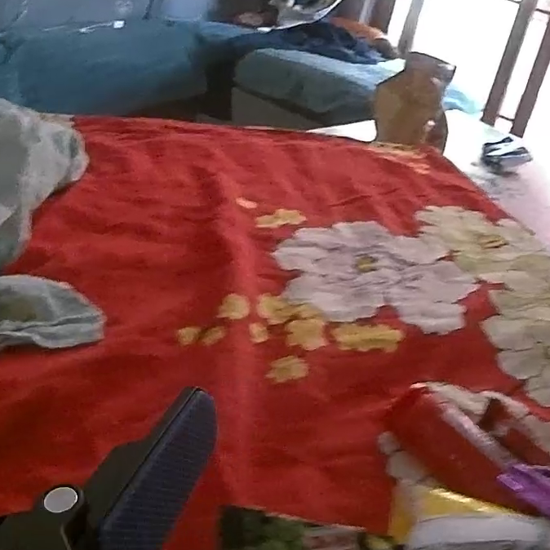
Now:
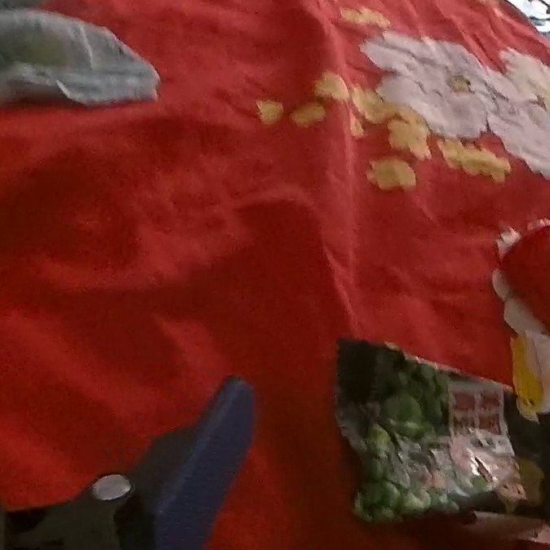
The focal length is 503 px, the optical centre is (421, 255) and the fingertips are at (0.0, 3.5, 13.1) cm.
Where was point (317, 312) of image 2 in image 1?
[212, 488]
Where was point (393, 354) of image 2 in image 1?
[258, 514]
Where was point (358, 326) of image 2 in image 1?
[244, 496]
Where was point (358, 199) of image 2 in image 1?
[258, 397]
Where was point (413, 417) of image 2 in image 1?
out of view
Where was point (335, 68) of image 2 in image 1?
[238, 288]
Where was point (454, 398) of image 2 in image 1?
[311, 540]
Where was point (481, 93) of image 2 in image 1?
[385, 267]
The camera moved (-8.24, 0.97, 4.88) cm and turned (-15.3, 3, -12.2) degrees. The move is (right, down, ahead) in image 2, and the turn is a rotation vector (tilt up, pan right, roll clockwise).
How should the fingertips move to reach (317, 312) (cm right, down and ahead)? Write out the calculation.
Same point in image 1: (212, 488)
Lens distortion: too large to triangulate
Depth ≈ 14.8 cm
Right of the camera = (x − centre x) × depth ÷ focal length = (317 − 421) × 14.8 ÷ 503 = -3.1 cm
Down from the camera = (y − centre y) × depth ÷ focal length = (312 − 255) × 14.8 ÷ 503 = 1.7 cm
Offset = (right, down, depth) − fingertips = (-3.1, 1.7, 14.8) − (0.0, 3.5, 13.1) = (-3.1, -1.8, 1.7) cm
Between the fingers? no
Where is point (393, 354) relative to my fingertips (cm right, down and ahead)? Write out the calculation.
Same point in image 1: (258, 514)
Lens distortion: too large to triangulate
Depth ≈ 14.1 cm
Right of the camera = (x − centre x) × depth ÷ focal length = (393 − 421) × 14.1 ÷ 503 = -0.8 cm
Down from the camera = (y − centre y) × depth ÷ focal length = (354 − 255) × 14.1 ÷ 503 = 2.8 cm
Offset = (right, down, depth) − fingertips = (-0.8, 2.8, 14.1) − (0.0, 3.5, 13.1) = (-0.8, -0.7, 1.0) cm
Between the fingers? maybe
